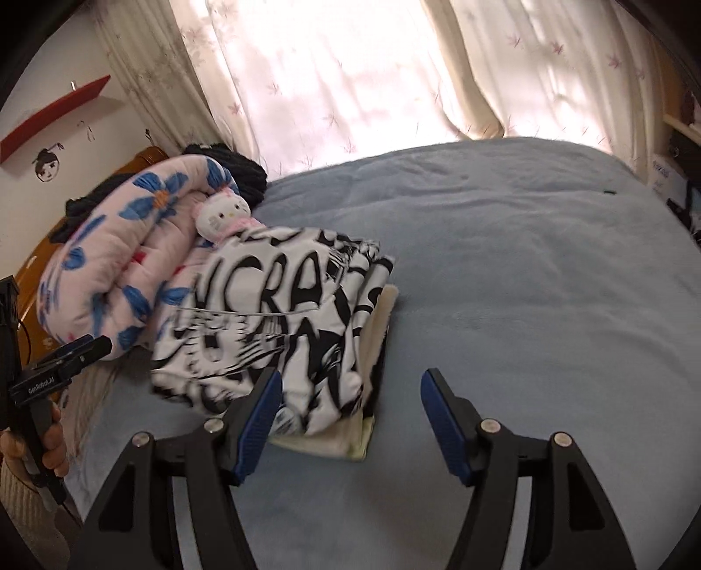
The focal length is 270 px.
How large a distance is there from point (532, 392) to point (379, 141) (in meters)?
0.932

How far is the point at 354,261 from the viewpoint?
30.6 cm

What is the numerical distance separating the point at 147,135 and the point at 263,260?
55.11 inches

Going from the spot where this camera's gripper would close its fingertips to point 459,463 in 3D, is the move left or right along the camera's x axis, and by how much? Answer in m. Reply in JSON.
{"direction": "right", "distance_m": 0.033}

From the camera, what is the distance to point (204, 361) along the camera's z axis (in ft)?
0.900

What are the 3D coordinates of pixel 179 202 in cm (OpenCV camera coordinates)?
(-48.5, -28.2, 61.0)

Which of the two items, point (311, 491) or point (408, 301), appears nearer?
point (311, 491)

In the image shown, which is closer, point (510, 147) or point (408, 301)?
point (408, 301)

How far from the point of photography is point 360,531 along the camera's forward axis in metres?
0.220

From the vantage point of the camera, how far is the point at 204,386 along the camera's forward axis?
9.97 inches

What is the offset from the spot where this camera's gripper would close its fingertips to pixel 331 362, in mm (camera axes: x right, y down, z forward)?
(-19, 18, 110)

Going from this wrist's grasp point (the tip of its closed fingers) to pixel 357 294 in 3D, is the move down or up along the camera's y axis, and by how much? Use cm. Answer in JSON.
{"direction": "up", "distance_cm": 4.5}

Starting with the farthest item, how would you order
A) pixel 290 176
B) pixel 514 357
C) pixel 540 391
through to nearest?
pixel 290 176 → pixel 514 357 → pixel 540 391

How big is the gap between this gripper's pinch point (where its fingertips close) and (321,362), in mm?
117

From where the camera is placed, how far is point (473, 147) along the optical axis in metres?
0.697

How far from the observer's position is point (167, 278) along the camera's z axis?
56.9cm

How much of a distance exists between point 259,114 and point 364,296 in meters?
0.974

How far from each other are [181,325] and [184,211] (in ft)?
1.620

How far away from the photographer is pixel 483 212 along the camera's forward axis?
0.478 metres

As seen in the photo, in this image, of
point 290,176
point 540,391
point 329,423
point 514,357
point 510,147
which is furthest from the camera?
point 290,176

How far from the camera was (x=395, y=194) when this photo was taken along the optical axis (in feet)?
2.085

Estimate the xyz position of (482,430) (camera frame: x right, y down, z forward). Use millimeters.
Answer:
(42, 41, 71)

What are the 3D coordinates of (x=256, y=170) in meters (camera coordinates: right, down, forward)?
(-0.373, -0.516, 0.920)

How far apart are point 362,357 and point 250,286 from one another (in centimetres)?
16.5

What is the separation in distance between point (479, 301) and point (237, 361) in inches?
13.25

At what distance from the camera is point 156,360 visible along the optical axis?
10.54 inches

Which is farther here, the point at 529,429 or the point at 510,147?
the point at 510,147
